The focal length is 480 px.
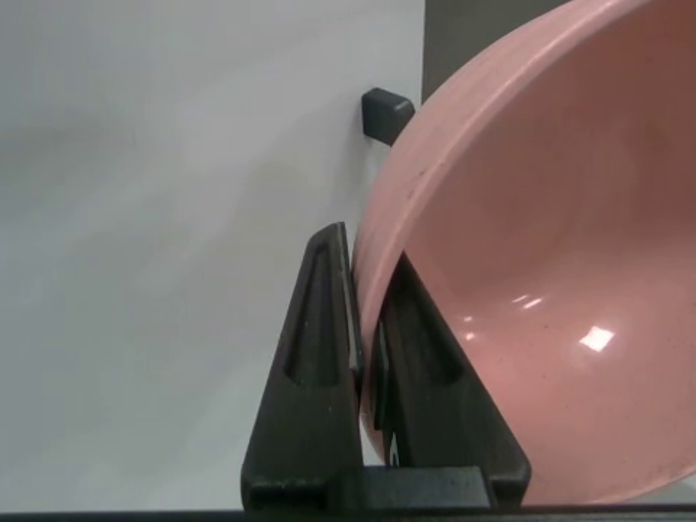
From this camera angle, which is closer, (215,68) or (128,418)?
(215,68)

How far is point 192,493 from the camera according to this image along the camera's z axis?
27.8 cm

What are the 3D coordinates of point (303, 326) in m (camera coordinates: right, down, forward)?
(-0.008, 0.012, 0.087)

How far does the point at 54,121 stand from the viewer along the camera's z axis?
0.134 m

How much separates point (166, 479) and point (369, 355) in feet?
0.721

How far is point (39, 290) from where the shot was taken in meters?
0.153

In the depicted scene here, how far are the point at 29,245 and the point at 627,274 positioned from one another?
197 mm

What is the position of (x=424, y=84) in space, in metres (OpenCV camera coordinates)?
(0.042, -0.098, 0.268)

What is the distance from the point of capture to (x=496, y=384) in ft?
0.528

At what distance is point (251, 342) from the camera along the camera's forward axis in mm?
255

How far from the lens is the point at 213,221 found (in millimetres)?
197

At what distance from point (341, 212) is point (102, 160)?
13.7 cm

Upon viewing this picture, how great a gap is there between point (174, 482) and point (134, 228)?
0.165 m

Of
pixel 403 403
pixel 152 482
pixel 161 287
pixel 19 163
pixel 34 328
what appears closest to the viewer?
pixel 403 403

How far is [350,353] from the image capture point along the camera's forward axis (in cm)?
8.4

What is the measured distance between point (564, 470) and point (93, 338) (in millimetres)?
173

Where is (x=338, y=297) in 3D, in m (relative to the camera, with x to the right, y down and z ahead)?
(-0.002, 0.007, 0.092)

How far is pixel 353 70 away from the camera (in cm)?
22.0

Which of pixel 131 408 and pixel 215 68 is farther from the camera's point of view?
pixel 131 408

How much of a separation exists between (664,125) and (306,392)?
0.130 meters

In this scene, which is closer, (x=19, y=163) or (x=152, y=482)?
(x=19, y=163)

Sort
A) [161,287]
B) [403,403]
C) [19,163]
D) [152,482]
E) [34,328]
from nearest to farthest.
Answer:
[403,403] → [19,163] → [34,328] → [161,287] → [152,482]

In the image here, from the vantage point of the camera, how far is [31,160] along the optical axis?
134mm
